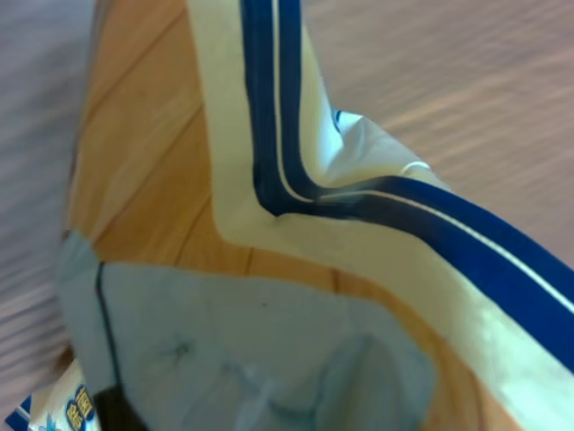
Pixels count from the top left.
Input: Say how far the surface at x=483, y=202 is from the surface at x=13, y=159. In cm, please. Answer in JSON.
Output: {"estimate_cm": 22.2}
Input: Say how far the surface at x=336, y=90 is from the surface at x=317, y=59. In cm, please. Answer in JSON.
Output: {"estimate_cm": 1.6}
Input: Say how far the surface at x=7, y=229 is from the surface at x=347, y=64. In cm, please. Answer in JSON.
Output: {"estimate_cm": 15.1}
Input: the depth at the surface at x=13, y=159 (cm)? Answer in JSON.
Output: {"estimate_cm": 14.2}
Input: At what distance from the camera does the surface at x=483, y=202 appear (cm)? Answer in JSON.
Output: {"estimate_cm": 21.4}
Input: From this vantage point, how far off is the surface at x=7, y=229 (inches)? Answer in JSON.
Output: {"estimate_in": 5.9}
